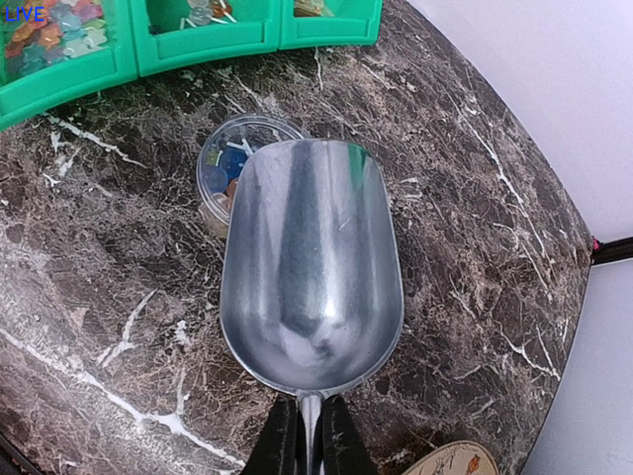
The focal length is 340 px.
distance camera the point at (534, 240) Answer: 40 cm.
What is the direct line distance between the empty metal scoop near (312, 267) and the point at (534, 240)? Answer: 42 cm.
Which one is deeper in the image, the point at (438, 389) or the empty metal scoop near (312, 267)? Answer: The point at (438, 389).
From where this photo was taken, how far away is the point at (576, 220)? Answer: 47 cm.
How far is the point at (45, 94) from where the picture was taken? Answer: 16 cm.
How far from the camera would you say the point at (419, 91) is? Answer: 37 cm.
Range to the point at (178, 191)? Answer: 25 cm.
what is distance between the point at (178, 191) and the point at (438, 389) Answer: 30 cm.
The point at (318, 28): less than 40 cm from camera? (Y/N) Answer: Y.
